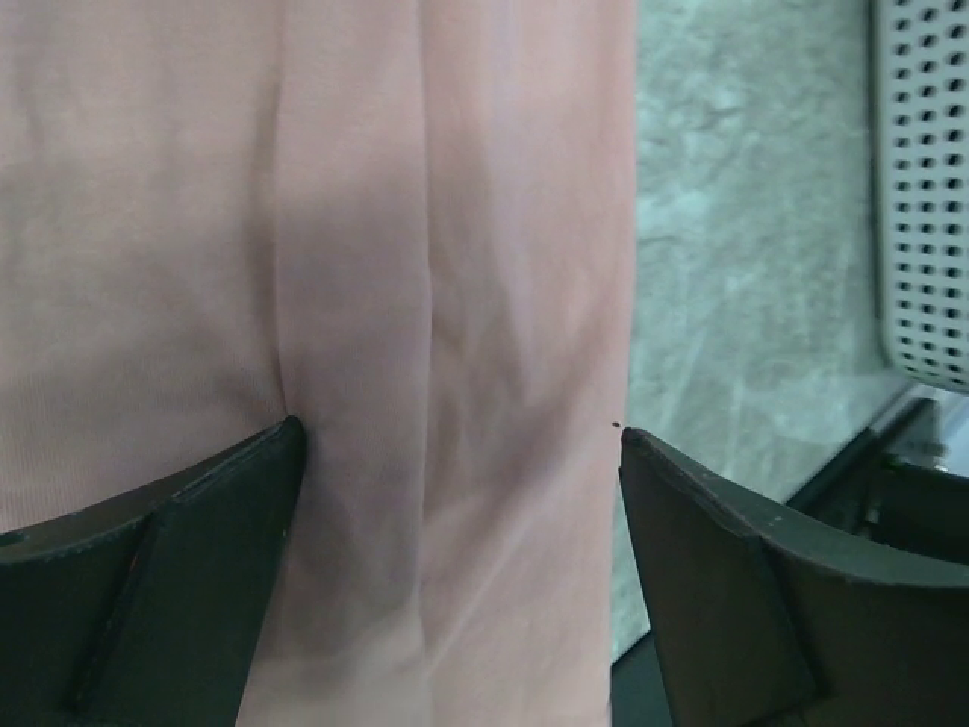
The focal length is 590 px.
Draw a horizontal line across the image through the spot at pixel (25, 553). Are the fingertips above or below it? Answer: above
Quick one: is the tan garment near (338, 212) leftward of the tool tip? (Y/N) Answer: Y
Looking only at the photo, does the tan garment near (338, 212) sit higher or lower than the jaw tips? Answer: higher
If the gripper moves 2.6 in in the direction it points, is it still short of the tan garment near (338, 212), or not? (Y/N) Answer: N
